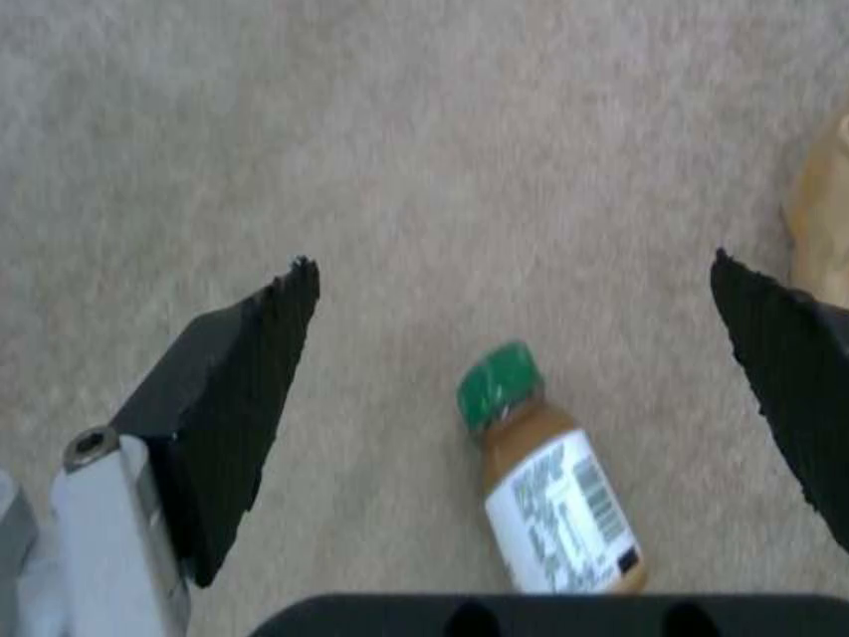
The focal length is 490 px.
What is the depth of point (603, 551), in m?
0.189
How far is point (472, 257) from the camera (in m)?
0.291
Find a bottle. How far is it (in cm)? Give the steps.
Pixel: (565, 538)
Opposite edges: (486, 508), (594, 457)
Size in pixels = sqrt((594 - 486)**2 + (508 - 457)**2) = 119 px
Actual size ~ 4.9 cm
Depth = focal length * actual size / size in pixels = 490 * 4.9 / 119 = 20.2 cm
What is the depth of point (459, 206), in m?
0.304
